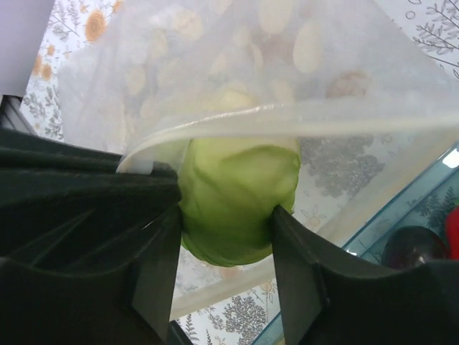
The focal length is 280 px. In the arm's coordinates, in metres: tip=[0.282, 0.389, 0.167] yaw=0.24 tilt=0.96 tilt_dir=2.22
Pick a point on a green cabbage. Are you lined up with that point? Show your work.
Green cabbage: at (237, 198)
Where the gripper would land if lowered vertically: (227, 211)
Offset right in the picture ~ 0.018 m
Offset up in the picture ~ 0.010 m
Picture right, in the arm's axes = (cos(yaw), sin(yaw)) = (cos(0.24), sin(0.24)) = (0.971, 0.238)
Picture up, in the arm's axes = (-sin(yaw), cos(yaw)) = (-0.238, 0.971)
Move = offset right * picture right + offset up * picture up = 0.018 * (0.971, 0.238) + 0.010 * (-0.238, 0.971) = (0.015, 0.014) m
Goal = tip + move = (0.282, 0.389) + (0.015, 0.014) = (0.297, 0.403) m
Distance to move = sqrt(0.015**2 + 0.014**2) = 0.021 m
Lined up (within 0.02 m)? 0.021 >= 0.02, so no
